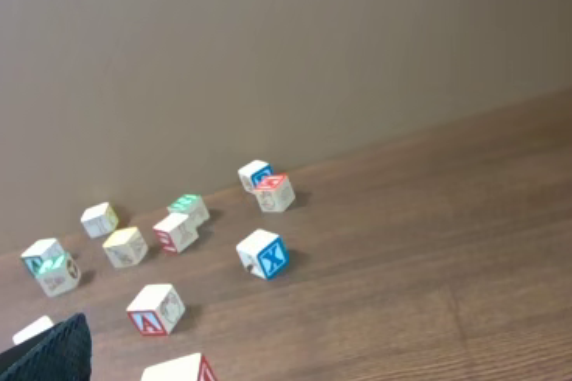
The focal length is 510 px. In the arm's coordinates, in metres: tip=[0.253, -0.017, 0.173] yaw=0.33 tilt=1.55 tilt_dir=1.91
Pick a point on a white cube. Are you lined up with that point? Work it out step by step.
White cube: pixel (157, 308)
Where the gripper would land if lowered vertically: below the picture
Error right in the picture ≈ -0.198 m
Error up in the picture ≈ 0.249 m
Picture right, in the arm's axes = (cos(yaw), sin(yaw)) = (cos(0.33), sin(0.33)) = (0.946, 0.324)
Picture up, in the arm's axes = (-sin(yaw), cos(yaw)) = (-0.324, 0.946)
Move = error right × picture right + error up × picture up = -0.198 × (0.946, 0.324) + 0.249 × (-0.324, 0.946) = (-0.268, 0.171) m
New position = tip + move = (0.253, -0.017) + (-0.268, 0.171) = (-0.015, 0.154) m
Length of the move = √((-0.268)² + 0.171²) = 0.318 m
Lined up (within 0.02 m)? 0.318 ≥ 0.02, so no
